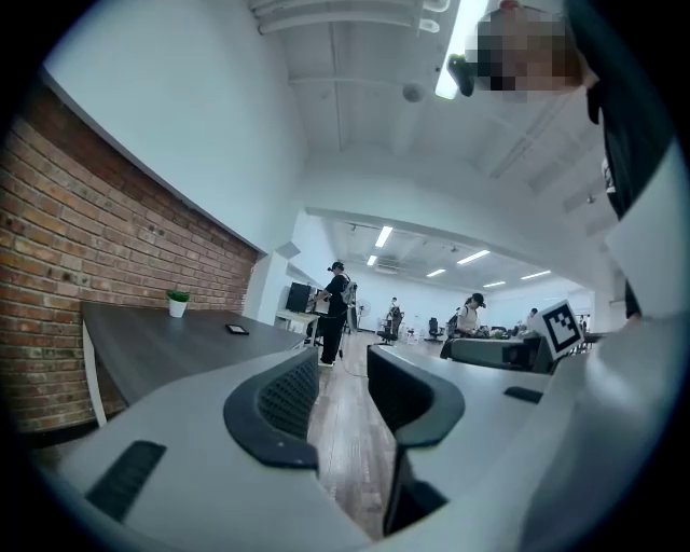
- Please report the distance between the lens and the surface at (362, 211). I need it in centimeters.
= 187.6
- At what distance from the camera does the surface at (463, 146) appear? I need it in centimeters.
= 156.1
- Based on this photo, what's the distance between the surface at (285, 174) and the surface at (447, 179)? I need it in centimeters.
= 216.6
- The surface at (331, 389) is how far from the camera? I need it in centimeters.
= 176.0
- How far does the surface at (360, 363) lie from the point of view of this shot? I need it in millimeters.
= 2850
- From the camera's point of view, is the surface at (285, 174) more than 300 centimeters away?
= No
